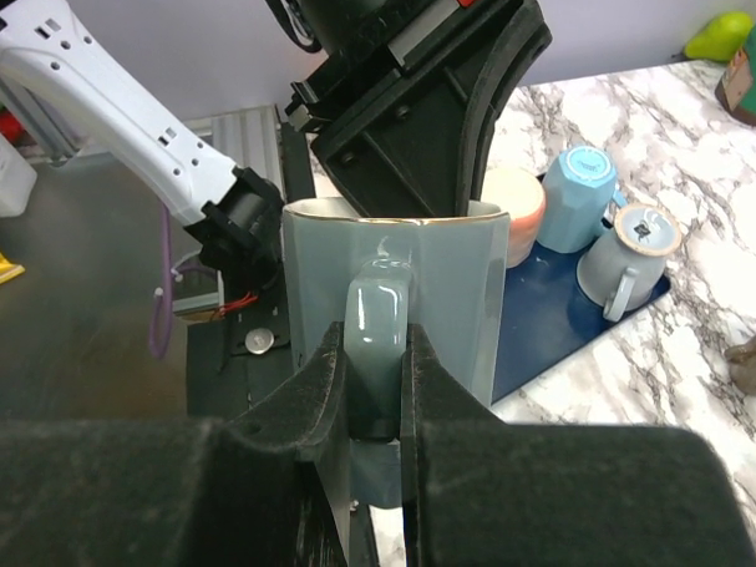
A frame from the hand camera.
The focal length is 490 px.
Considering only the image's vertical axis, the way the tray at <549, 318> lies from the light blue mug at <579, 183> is down.
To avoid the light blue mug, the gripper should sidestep left.
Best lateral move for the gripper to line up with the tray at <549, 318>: right.
